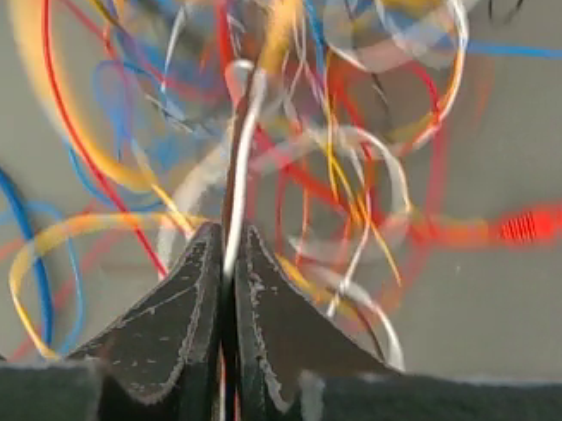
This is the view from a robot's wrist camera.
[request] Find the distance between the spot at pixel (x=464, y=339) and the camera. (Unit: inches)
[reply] About 13.3 in.
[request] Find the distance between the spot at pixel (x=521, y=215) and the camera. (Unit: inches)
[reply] About 13.4 in.
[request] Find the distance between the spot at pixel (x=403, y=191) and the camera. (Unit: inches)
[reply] About 14.1 in.
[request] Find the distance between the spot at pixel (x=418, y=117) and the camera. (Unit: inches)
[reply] About 14.3 in.
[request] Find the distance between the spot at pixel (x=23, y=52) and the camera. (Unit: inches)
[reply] About 17.3 in.
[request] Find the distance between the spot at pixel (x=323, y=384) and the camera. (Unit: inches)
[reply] About 1.4 in.
